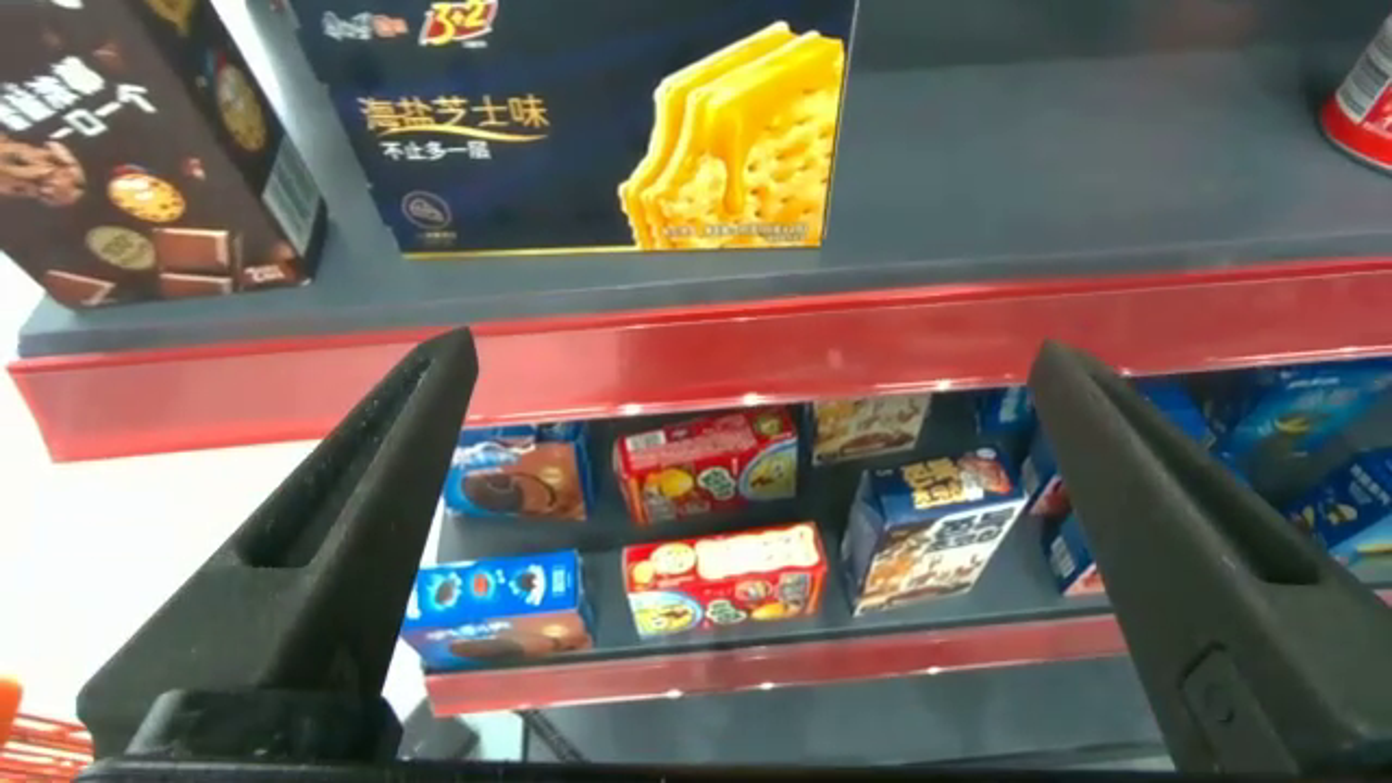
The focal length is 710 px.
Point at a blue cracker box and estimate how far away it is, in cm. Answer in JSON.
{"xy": [631, 120], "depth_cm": 22.7}
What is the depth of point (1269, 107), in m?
0.315
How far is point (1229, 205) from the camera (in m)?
0.276
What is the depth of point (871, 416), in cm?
64.5
